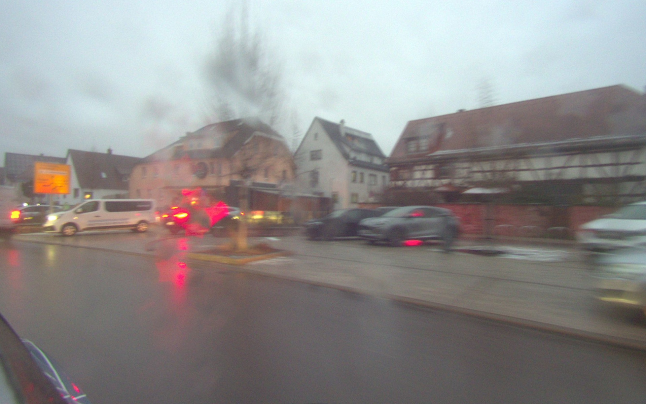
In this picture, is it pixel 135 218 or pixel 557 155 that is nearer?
pixel 135 218

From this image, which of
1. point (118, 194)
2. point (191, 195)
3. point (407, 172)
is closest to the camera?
point (407, 172)

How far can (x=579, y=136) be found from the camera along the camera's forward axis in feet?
76.0

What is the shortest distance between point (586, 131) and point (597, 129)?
0.57m

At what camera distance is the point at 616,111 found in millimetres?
23141

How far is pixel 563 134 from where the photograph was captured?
24017 mm

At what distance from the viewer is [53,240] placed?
55.8ft

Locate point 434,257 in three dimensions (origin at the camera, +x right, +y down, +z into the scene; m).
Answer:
(3.44, 1.61, 9.87)

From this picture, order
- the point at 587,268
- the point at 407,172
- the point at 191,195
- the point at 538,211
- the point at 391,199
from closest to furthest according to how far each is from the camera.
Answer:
the point at 587,268 < the point at 538,211 < the point at 391,199 < the point at 407,172 < the point at 191,195

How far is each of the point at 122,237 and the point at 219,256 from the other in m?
10.6

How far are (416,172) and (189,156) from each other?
24.0 metres

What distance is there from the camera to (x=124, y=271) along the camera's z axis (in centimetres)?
1920

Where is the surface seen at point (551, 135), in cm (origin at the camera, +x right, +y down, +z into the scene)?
(1713, -466, 2464)

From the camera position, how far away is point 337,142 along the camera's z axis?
4524 centimetres

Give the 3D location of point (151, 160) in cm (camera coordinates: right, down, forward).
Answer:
(-2000, -472, 4045)

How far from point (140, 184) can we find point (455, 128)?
35984 mm

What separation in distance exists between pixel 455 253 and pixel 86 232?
18.4 meters

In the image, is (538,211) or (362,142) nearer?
(538,211)

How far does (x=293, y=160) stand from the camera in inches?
693

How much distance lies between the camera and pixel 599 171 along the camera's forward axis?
72.0 feet

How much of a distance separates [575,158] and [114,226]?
29.6 metres

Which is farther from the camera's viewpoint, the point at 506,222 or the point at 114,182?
the point at 114,182

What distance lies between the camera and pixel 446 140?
3075 centimetres
